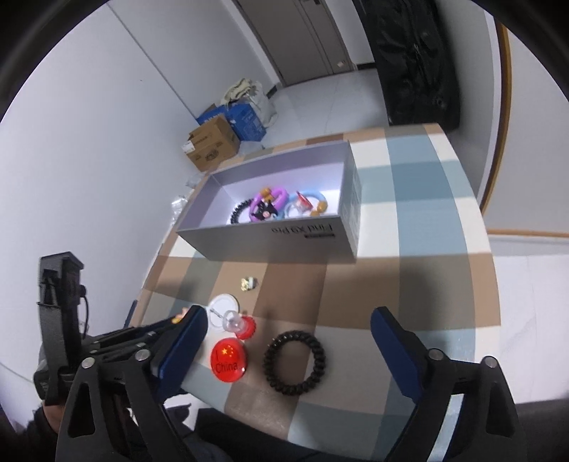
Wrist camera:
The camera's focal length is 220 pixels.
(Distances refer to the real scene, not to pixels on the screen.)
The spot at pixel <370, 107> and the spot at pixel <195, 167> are 116.3 centimeters apart.
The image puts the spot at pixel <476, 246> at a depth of 13.6 centimeters.
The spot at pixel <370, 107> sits 112.6 centimeters from the camera.
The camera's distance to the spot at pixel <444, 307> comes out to 12.8 centimeters.
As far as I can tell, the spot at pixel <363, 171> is 24.0 centimeters from the camera.
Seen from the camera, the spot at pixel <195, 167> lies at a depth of 120.3 centimeters.
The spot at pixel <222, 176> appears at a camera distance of 26.4 centimeters.
